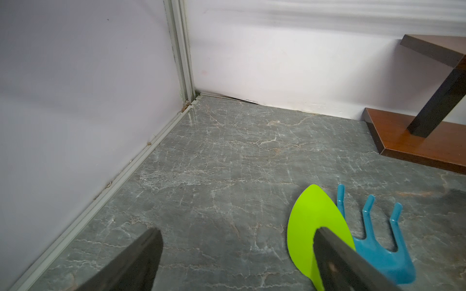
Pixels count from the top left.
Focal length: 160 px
vertical error from the tool axis to the blue rake at <394, 264>, wrist view: Down 10.0 centimeters.
L/R of the blue rake at <394, 264> w.r.t. gripper: Right.
the blue rake at <394, 264> offset from the fingertips along pointing direction: 3.9 centimeters.
